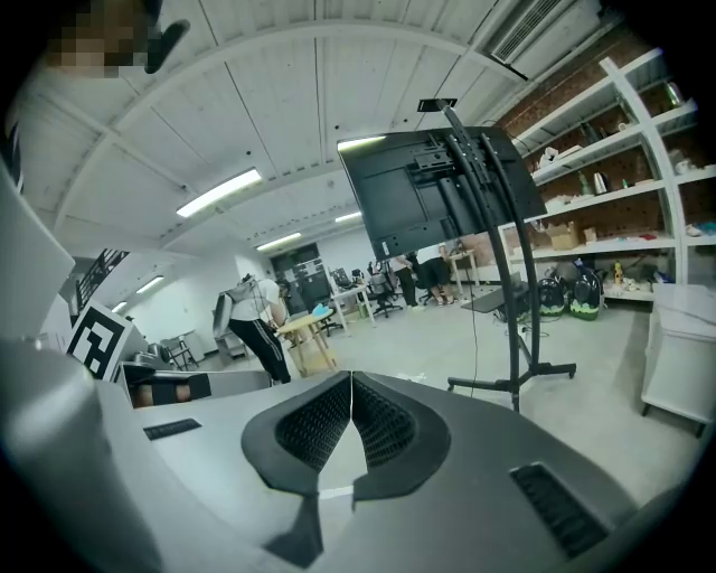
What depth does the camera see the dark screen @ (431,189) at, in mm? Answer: 750 millimeters
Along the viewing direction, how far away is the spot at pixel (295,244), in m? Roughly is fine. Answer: 4.27 meters
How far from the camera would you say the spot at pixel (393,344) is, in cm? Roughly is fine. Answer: 208 centimeters
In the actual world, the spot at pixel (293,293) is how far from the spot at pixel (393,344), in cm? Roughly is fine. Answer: 306 centimeters
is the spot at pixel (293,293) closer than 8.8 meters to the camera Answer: Yes
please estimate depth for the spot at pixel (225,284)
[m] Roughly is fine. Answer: 3.41 meters
